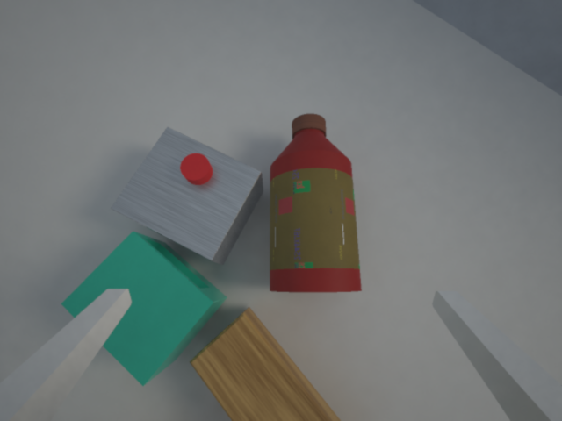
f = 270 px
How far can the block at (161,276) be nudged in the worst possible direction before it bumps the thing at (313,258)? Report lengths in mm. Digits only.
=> 37
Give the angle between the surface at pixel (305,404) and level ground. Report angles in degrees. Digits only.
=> 0
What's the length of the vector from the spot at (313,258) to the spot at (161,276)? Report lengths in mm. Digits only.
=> 102
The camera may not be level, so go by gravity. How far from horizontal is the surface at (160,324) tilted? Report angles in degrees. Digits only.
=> 0
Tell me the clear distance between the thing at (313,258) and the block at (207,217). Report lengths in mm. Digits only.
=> 6
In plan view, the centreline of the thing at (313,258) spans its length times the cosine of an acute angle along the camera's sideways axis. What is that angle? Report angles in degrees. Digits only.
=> 90
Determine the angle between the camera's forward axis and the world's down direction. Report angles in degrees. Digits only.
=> 15
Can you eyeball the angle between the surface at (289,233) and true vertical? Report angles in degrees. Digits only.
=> 53
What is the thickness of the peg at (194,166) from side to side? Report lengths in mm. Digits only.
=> 22
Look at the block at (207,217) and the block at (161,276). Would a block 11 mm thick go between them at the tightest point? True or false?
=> false
